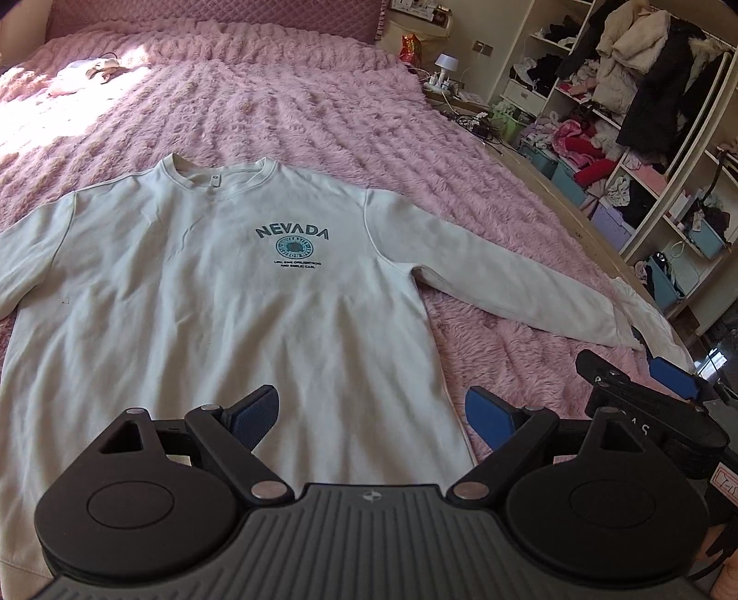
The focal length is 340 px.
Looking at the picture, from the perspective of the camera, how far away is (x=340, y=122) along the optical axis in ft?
2.50

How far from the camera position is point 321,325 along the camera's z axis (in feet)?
1.15

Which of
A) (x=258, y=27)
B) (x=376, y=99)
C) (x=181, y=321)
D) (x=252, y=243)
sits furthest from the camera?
(x=258, y=27)

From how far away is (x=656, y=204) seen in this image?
1283 millimetres

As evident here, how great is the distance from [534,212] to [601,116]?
5.593ft

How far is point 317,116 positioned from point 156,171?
48.4 centimetres

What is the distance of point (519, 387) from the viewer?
36.7cm

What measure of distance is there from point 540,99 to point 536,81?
0.552 feet

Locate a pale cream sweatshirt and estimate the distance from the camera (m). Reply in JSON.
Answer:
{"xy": [207, 295], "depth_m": 0.331}

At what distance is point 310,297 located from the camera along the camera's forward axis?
1.216ft

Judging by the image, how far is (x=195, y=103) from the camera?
70.4 centimetres

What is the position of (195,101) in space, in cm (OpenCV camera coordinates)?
(-46.3, -54.8, 70.9)

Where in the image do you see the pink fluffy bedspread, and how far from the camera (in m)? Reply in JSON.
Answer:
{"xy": [285, 106], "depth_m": 0.752}

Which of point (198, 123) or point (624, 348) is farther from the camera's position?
point (198, 123)

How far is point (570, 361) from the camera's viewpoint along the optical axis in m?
0.41

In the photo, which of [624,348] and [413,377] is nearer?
[413,377]

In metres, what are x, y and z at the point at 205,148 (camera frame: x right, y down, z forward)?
(-0.301, -0.293, 0.535)

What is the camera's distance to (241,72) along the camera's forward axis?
1022 millimetres

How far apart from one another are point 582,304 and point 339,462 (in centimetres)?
45.4
